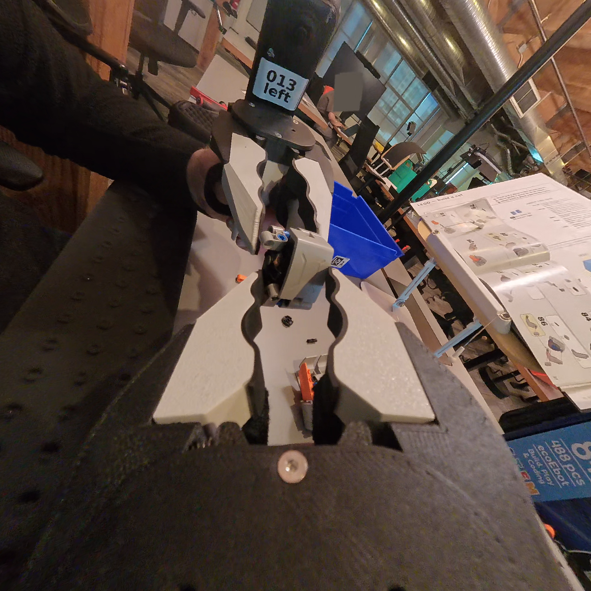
is the spot at (190,158) further away than 100 millimetres from cam
(A) Yes
(B) No
A
is the spot at (551,77) further away than 2000 millimetres from cam
(A) No
(B) Yes
B
is the spot at (526,39) further away than 8900 millimetres from cam
(A) No
(B) Yes
A
is the spot at (9,517) further away than 50 millimetres from cam
(A) Yes
(B) No
A
is the spot at (87,127) further away than 510 millimetres from cam
(A) Yes
(B) No
B
is the spot at (386,224) further away than 5000 millimetres from cam
(A) No
(B) Yes
A
How far is it from the spot at (551,77) over to the spot at (104,187)?
(A) 24854 millimetres
(B) 47671 millimetres
(C) 12958 millimetres
(D) 6756 millimetres
D
